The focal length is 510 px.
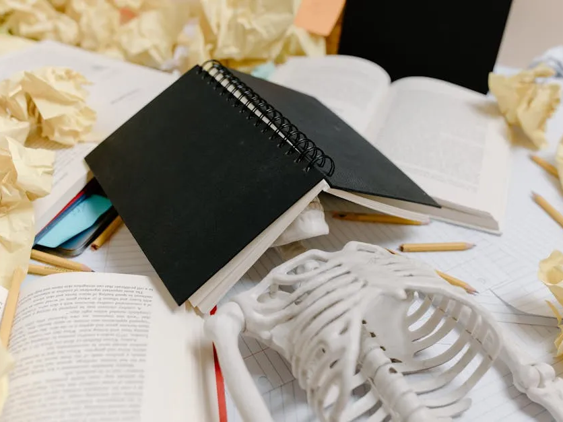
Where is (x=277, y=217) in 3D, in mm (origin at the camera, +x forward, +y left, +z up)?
(507, 4, -6)

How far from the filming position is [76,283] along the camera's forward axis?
52cm

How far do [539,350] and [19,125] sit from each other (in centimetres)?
68

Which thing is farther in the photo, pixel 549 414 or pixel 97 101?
pixel 97 101

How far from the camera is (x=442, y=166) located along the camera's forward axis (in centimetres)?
75

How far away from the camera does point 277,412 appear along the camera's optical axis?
0.47m

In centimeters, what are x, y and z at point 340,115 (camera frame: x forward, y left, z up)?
(83, -10, 16)

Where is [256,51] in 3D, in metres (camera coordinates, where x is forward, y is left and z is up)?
(0.96, 0.05, 0.30)

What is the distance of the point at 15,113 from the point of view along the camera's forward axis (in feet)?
2.27

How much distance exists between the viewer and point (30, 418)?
41 centimetres

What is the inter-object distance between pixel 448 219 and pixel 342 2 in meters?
0.55

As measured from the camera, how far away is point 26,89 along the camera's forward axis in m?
0.70

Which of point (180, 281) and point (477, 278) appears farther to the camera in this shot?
point (477, 278)

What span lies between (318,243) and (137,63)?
569 mm

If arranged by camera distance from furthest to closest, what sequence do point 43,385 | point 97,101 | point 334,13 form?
1. point 334,13
2. point 97,101
3. point 43,385

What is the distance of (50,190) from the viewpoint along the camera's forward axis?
0.60 meters

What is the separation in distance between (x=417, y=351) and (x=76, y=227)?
42cm

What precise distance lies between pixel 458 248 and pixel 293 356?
0.32 meters

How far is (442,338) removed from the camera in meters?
0.50

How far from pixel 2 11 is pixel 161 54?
31 cm

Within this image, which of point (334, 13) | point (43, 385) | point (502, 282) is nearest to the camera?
point (43, 385)

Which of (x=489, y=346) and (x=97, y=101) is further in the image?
(x=97, y=101)

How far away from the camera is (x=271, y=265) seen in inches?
24.1
